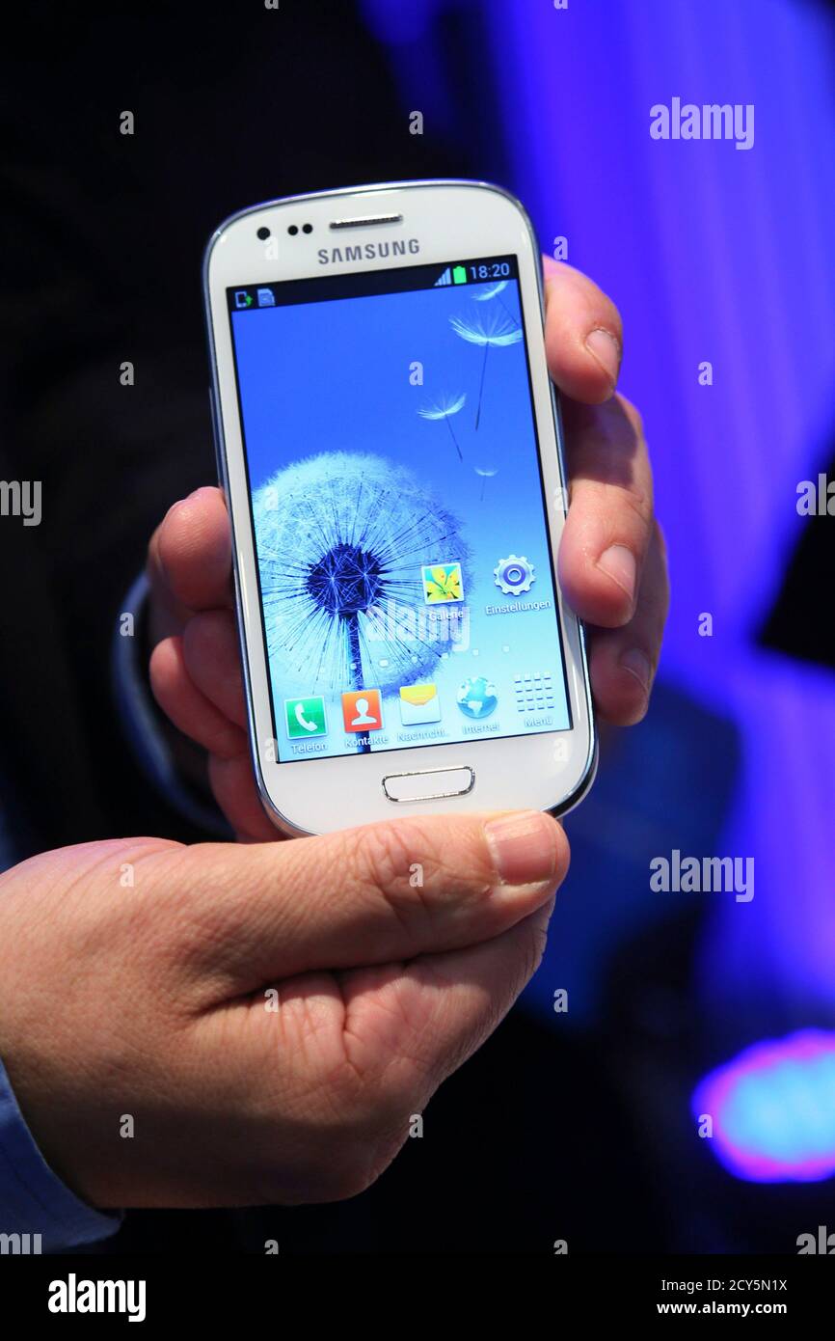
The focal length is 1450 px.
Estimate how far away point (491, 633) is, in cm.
27.3
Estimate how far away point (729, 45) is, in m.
0.363
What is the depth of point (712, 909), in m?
0.361
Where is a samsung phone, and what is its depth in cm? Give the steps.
Pixel: (397, 503)
Endpoints: (360, 186), (429, 808)
Size in the image = √((429 - 360)² + (808 - 186)²) = 626 px
Real size ≈ 12.0 cm
Distance = focal length · real size / size in the image = 1450 · 12.0 / 626 = 27.8 cm
